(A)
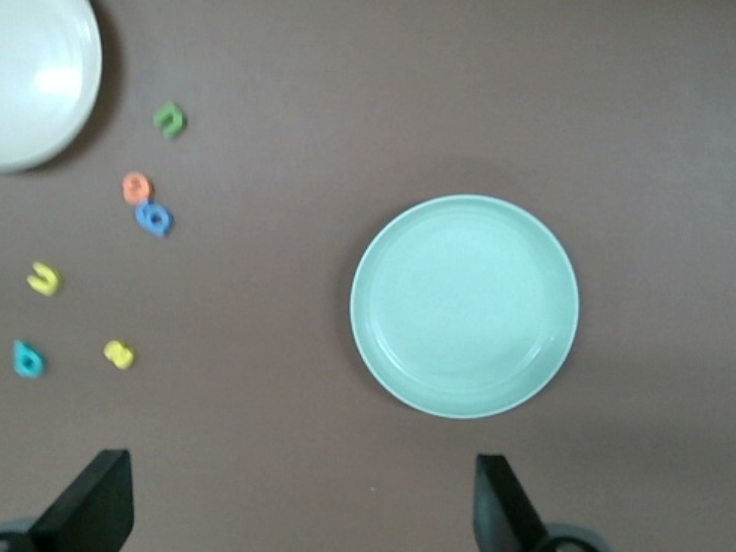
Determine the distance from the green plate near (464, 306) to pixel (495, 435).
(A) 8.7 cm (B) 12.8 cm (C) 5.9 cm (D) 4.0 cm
(B) 12.8 cm

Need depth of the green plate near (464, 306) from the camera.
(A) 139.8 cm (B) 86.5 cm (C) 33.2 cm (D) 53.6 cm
(D) 53.6 cm

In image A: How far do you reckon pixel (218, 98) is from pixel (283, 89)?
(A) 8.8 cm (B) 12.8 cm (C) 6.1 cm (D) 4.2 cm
(C) 6.1 cm

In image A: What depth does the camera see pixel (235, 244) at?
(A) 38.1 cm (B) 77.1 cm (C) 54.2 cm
(C) 54.2 cm

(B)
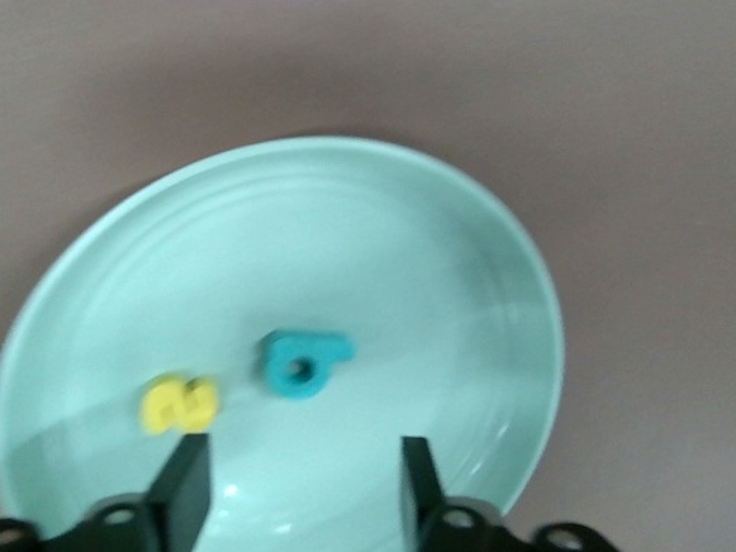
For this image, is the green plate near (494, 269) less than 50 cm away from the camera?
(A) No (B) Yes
(B) Yes

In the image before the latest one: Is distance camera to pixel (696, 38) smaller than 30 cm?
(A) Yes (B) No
(B) No

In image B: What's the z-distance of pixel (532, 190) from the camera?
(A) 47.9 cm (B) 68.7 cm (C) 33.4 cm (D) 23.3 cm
(D) 23.3 cm

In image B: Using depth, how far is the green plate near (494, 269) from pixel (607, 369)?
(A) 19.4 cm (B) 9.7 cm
(B) 9.7 cm

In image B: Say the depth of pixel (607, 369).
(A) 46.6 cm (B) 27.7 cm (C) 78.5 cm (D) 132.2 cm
(B) 27.7 cm

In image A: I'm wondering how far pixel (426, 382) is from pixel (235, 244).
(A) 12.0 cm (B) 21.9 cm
(B) 21.9 cm

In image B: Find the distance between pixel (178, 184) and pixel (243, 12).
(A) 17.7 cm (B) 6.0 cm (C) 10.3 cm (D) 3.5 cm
(B) 6.0 cm

